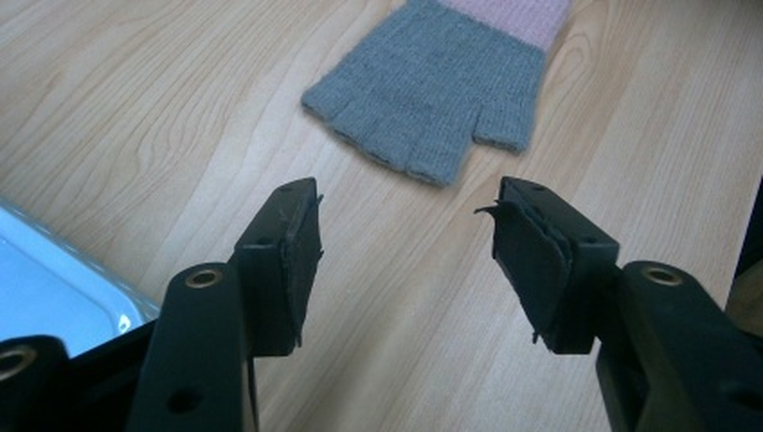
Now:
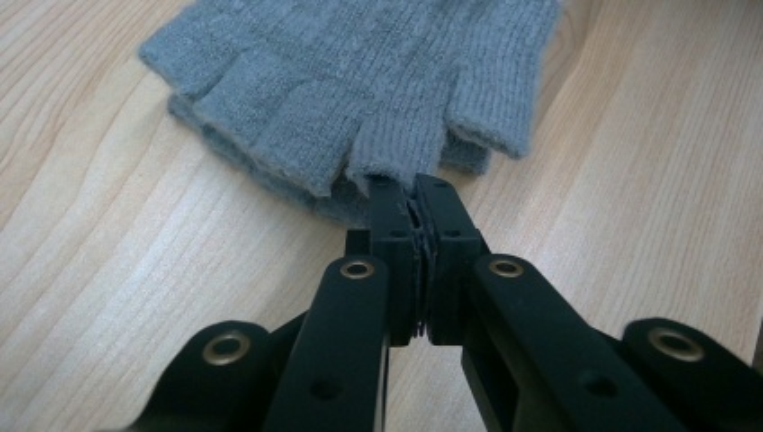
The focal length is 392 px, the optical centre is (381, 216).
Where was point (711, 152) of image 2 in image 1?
[700, 136]
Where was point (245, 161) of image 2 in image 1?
[356, 141]
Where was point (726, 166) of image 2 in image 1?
[712, 146]
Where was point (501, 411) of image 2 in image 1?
on the gripper
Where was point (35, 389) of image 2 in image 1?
hidden
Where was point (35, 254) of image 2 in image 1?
[219, 202]
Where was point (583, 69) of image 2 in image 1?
[599, 76]
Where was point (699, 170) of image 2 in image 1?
[690, 149]
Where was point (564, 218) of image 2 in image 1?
[586, 182]
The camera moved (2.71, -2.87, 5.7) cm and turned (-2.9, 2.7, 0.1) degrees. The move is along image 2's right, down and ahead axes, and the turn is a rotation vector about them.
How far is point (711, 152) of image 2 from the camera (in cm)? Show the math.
Same point in image 1: (700, 136)
Lens distortion: small
With the camera's turn undone = (700, 136) rotated by (2.9, -2.7, -0.1) degrees = (674, 118)
Shift in x = 674 - 711 = -37 px
Pixels from centre = 674 - 381 = 293 px
Depth = (focal length * move right - pixels from centre * move ahead) / shift = (392 * 2.71 - 293 * 5.7) / (-37) = (1062.32 - 1670.1) / (-37) = -607.78 / (-37) = 16.4 cm
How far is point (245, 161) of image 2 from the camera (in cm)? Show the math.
Same point in image 1: (356, 141)
Lens distortion: small
With the camera's turn undone = (356, 141) rotated by (2.9, -2.7, -0.1) degrees = (337, 120)
Shift in x = 337 - 245 = 92 px
Pixels from centre = 337 - 381 = -44 px
Depth = (focal length * move right - pixels from centre * move ahead) / shift = (392 * 2.71 - (-44) * 5.7) / 92 = (1062.32 - (-250.8)) / 92 = 1313.12 / 92 = 14.3 cm
